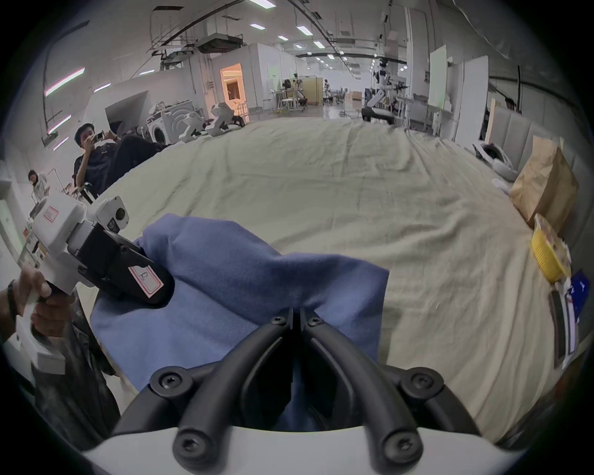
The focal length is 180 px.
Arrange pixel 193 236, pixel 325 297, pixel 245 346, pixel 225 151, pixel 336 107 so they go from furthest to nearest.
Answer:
1. pixel 336 107
2. pixel 225 151
3. pixel 193 236
4. pixel 325 297
5. pixel 245 346

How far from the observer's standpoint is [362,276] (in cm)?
11.8

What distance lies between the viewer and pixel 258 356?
6.0cm

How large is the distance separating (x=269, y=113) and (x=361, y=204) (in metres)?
6.15

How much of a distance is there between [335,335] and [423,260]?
161mm

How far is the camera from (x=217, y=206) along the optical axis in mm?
253

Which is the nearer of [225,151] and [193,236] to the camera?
[193,236]

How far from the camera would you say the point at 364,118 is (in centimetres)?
302.0

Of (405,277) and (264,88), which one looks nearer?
(405,277)

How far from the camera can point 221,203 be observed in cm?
25.7

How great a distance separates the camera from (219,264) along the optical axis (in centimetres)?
12.5

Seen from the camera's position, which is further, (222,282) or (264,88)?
(264,88)

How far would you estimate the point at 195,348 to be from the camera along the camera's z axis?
0.351 feet

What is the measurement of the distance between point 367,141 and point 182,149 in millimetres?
772

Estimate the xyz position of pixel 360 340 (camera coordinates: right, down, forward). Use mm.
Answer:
(42, 67, 97)

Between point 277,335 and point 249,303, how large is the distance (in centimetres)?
5.2

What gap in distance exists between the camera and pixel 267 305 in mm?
117

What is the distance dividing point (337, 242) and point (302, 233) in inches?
1.63

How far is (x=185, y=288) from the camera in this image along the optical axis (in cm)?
13.6

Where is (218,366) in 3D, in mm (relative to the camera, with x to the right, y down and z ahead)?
(-29, 49, 51)

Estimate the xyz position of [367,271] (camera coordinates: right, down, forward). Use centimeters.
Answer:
(5.1, 2.4, 12.0)

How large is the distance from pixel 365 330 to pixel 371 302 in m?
0.02

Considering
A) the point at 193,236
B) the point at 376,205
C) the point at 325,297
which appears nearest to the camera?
the point at 325,297
